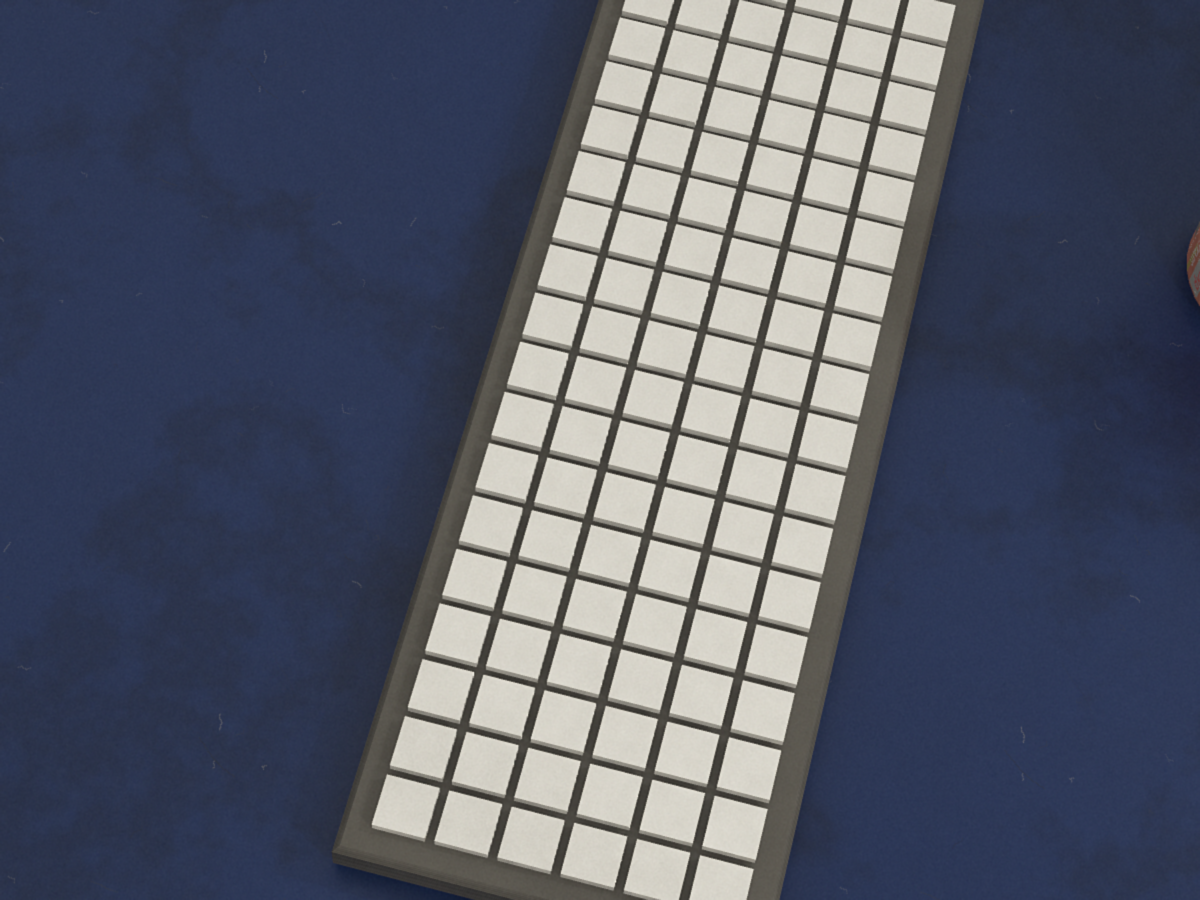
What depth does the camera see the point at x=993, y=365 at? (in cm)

86.3 cm

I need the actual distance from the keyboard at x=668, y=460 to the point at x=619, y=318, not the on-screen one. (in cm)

5.2 cm

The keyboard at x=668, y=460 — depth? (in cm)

82.5 cm

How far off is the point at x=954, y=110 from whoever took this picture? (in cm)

89.3 cm

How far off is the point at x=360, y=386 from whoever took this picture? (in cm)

84.7 cm

